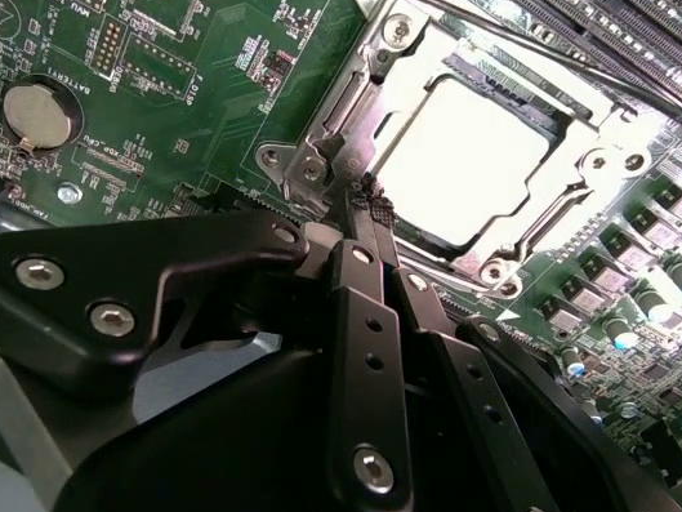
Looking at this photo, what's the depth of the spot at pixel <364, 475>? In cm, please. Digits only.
6.3
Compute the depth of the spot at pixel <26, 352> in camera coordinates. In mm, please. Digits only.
66
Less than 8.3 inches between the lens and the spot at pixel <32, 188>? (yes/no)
yes
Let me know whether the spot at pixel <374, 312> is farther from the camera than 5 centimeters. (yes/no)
yes
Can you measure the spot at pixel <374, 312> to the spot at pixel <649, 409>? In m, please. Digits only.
0.176
